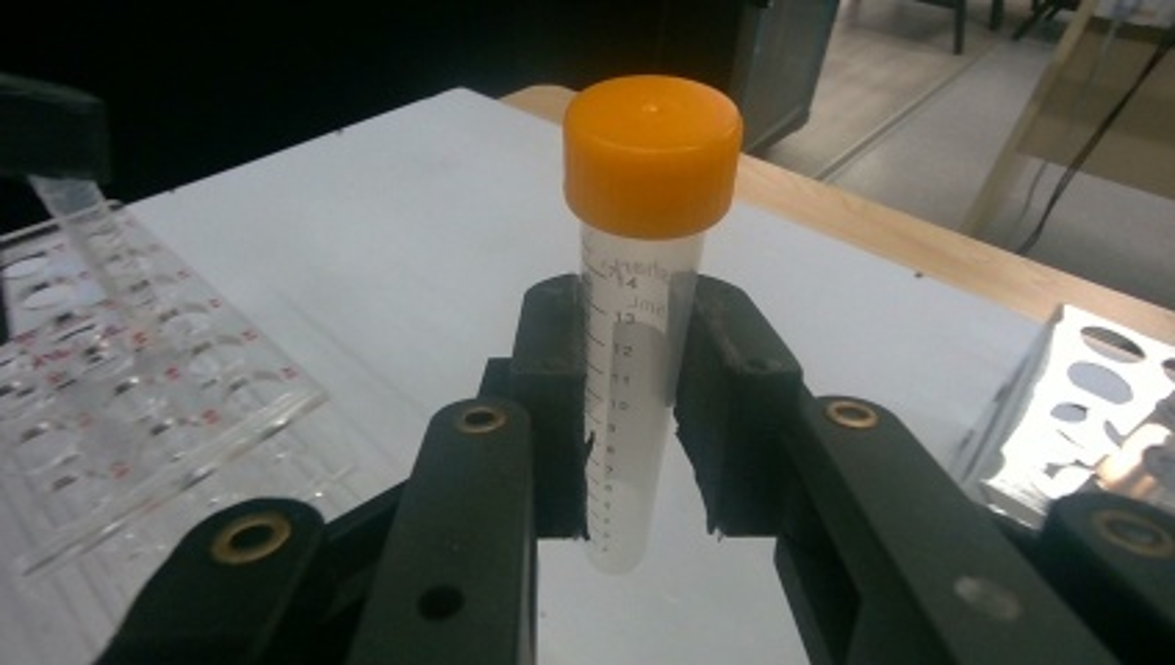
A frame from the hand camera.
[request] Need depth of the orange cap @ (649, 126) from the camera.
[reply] I'd say 6.0 centimetres.
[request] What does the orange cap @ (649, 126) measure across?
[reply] I'd say 1.7 centimetres.
